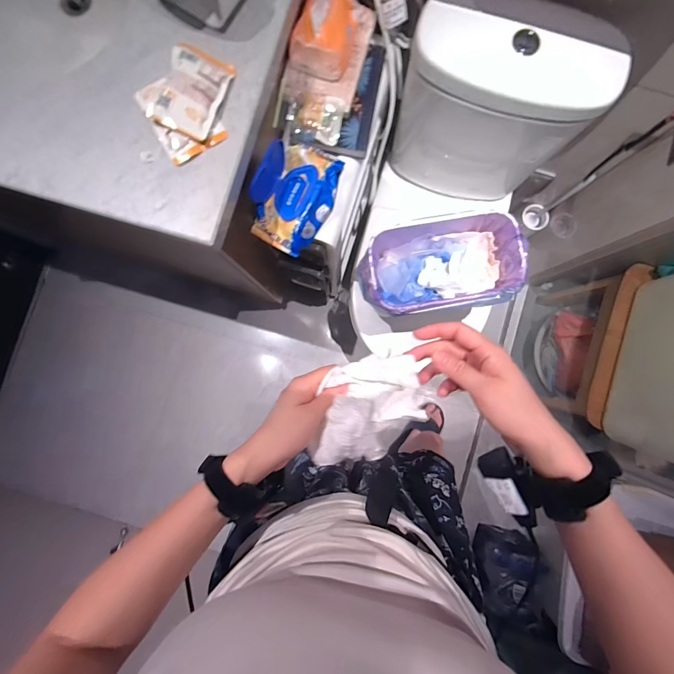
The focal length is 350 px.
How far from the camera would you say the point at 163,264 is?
1424 mm

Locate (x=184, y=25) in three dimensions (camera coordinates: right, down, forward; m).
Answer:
(-0.226, -0.462, 0.518)

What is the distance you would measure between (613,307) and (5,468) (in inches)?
82.22

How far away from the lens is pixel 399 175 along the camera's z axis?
3.175 feet

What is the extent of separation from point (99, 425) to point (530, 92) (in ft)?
5.69

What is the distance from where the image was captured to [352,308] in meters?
0.90

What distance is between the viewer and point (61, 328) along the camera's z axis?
4.523ft

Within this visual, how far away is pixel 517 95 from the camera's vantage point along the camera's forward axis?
0.61 metres

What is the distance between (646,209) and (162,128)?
1.00 metres

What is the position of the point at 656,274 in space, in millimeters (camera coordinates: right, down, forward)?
(815, -159, 892)

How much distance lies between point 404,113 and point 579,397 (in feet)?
2.87

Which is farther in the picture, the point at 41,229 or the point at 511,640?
the point at 41,229

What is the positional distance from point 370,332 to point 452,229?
33.3 cm

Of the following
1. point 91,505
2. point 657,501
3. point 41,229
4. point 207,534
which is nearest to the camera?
point 207,534

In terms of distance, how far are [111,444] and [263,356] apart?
2.378ft

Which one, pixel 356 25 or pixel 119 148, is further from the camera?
pixel 356 25

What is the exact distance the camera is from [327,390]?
35.7 cm

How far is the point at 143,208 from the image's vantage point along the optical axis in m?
0.50

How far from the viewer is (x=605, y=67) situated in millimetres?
591

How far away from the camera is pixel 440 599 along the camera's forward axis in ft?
0.94

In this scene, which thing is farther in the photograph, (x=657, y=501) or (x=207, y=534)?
(x=657, y=501)

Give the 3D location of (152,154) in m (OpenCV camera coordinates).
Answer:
(-0.267, -0.264, 0.505)

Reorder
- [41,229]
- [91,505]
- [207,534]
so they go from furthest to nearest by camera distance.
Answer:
[91,505] > [41,229] > [207,534]
